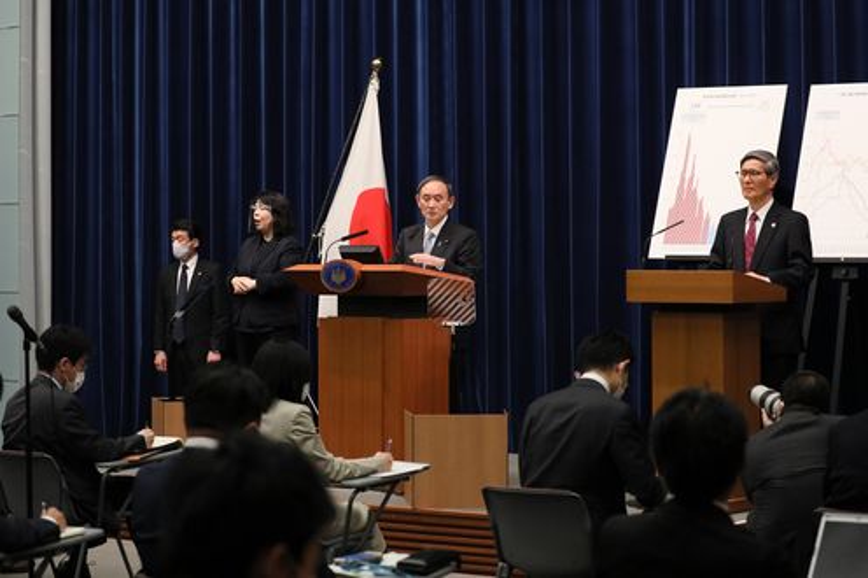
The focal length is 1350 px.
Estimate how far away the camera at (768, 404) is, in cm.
498.4
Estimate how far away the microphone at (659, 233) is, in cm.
721.9
